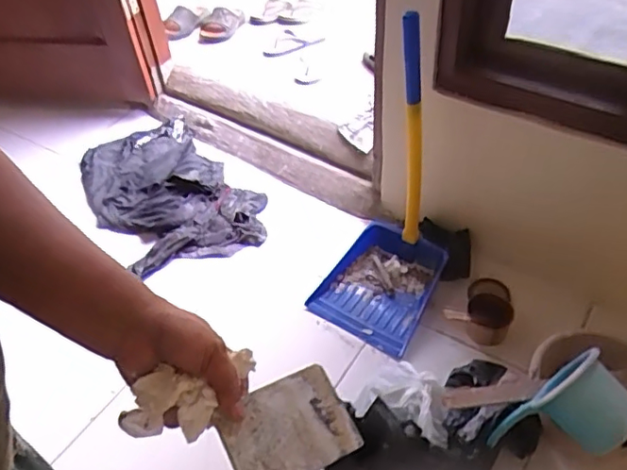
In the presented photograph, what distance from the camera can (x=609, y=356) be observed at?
101.3 cm

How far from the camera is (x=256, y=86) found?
175.6 cm

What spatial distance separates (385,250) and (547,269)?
0.39m

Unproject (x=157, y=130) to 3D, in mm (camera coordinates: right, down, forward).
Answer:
(-475, -317, 1748)

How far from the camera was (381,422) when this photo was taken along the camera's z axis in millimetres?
857

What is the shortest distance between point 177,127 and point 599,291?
4.001 ft

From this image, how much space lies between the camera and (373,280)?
1349 mm

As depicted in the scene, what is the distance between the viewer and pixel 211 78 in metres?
1.81

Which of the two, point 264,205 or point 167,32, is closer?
point 264,205

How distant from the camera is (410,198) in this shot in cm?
131.0

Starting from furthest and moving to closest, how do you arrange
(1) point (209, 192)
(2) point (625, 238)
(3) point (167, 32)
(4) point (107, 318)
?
1. (3) point (167, 32)
2. (1) point (209, 192)
3. (2) point (625, 238)
4. (4) point (107, 318)

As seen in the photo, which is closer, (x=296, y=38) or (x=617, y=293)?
(x=617, y=293)

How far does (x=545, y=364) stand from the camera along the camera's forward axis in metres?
1.04

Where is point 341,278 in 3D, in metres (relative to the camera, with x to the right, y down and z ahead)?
(0.067, 0.106, 1.388)

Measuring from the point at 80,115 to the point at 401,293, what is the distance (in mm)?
1248

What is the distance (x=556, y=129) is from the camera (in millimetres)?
1114

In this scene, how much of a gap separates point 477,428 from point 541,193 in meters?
0.57

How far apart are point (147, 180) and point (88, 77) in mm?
490

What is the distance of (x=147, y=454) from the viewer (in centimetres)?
117.9

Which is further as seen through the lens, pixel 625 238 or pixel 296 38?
pixel 296 38

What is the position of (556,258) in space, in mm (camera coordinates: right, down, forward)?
(571, 54, 1351)

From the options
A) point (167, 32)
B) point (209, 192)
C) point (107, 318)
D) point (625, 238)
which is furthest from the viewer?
point (167, 32)

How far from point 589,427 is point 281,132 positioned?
1.06m
